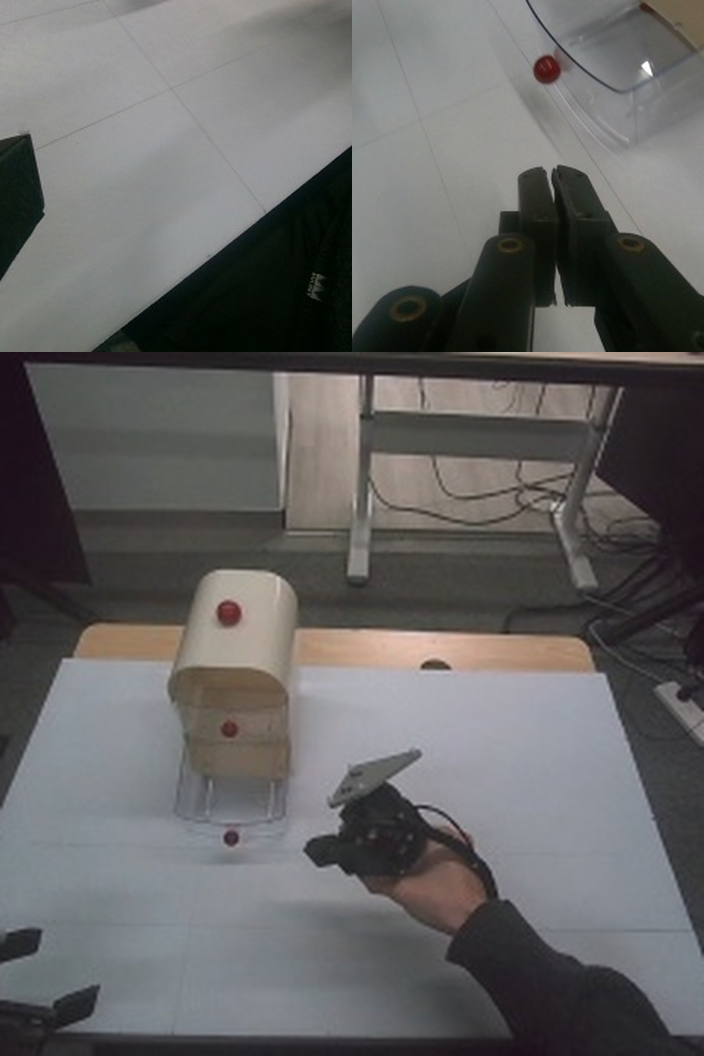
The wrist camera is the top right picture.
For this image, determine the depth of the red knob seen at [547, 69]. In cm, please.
18.6

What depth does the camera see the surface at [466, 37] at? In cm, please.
26.5

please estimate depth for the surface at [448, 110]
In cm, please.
23.2

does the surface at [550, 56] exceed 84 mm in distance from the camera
Yep

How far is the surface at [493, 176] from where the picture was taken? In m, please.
0.203

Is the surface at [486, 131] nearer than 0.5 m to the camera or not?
Yep

